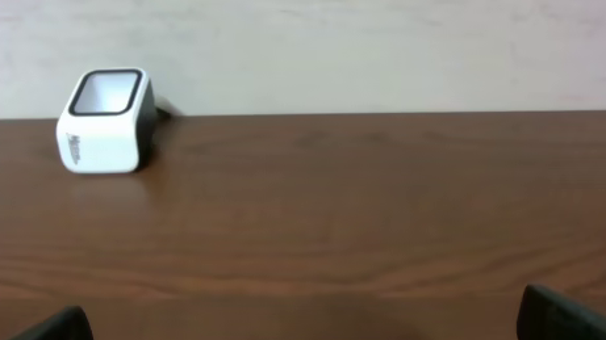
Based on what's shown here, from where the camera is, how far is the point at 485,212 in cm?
41.1

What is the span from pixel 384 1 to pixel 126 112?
33.4 centimetres

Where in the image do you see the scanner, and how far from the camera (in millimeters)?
(107, 121), 447 millimeters

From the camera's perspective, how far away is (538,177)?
0.46 metres

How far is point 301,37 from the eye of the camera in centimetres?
55.1

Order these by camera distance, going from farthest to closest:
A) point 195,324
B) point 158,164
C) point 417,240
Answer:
point 158,164
point 417,240
point 195,324

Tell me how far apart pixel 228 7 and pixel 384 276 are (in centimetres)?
37.9

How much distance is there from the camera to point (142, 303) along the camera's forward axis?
1.027 feet

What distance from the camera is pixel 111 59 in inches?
22.05

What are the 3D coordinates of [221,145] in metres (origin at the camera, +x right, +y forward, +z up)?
(-0.102, 0.533, 0.031)

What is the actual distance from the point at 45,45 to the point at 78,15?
0.214 feet

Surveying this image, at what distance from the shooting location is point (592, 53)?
1.878 feet

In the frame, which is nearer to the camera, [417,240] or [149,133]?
[417,240]

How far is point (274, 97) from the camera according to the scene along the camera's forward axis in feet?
1.94

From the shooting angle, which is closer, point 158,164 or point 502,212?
point 502,212

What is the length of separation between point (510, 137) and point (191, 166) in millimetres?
398

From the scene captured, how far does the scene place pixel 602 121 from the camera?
588mm

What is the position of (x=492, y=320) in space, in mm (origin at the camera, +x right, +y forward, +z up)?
(133, 300, -107)
